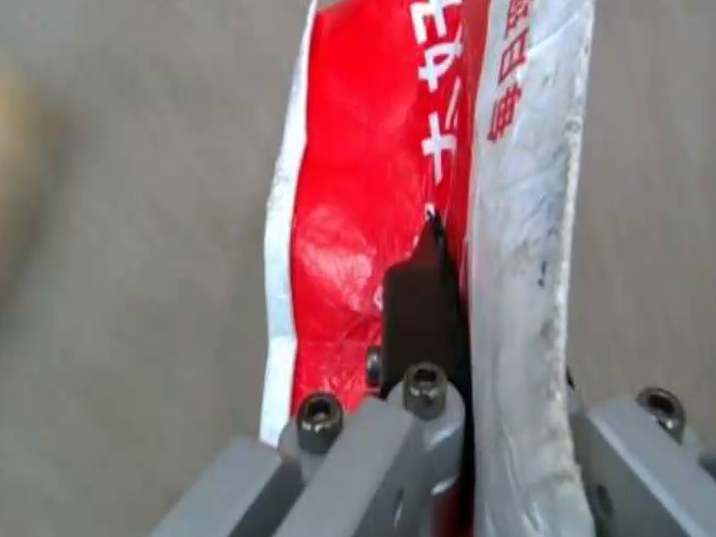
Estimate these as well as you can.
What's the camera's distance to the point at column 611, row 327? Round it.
29 centimetres
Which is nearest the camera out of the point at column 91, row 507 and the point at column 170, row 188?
the point at column 91, row 507
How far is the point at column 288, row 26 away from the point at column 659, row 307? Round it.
27 centimetres
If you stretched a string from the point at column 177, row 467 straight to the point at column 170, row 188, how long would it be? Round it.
12 centimetres
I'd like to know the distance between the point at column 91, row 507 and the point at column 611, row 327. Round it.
29 centimetres
